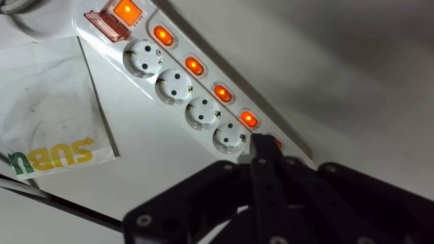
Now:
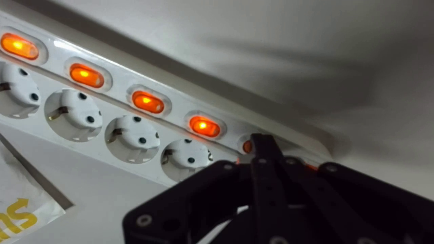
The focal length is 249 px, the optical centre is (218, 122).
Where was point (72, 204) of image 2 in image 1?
[119, 155]
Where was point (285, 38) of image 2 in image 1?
[309, 88]
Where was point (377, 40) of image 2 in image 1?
[355, 106]
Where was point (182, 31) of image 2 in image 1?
[254, 63]
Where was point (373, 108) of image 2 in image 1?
[343, 145]
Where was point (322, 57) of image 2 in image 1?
[325, 105]
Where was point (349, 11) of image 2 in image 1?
[346, 86]
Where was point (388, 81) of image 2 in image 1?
[355, 131]
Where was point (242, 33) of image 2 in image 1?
[287, 77]
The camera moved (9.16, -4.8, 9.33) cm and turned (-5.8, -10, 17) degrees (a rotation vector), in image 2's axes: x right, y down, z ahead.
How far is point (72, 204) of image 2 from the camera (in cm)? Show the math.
Same point in image 1: (119, 155)
Lens distortion: small
Corrected for the turn = (119, 155) rotated by (5.8, 10, -17) degrees = (176, 149)
Shift in x = 176 - 72 = 104 px
Pixels from centre = 176 - 218 = -42 px
Depth = (focal length × move right - pixels from centre × move ahead) / shift = (249 × 9.16 - (-42) × 9.33) / 104 = (2280.84 - (-391.86)) / 104 = 2672.7 / 104 = 25.7 cm
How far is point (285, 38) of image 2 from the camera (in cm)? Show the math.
Same point in image 1: (309, 88)
Lens distortion: small
Corrected for the turn = (309, 88) rotated by (5.8, 10, -17) degrees = (345, 23)
Shift in x = 345 - 285 = 60 px
Pixels from centre = 345 - 218 = 127 px
Depth = (focal length × move right - pixels from centre × move ahead) / shift = (249 × 9.16 - 127 × 9.33) / 60 = (2280.84 - 1184.91) / 60 = 1095.93 / 60 = 18.3 cm
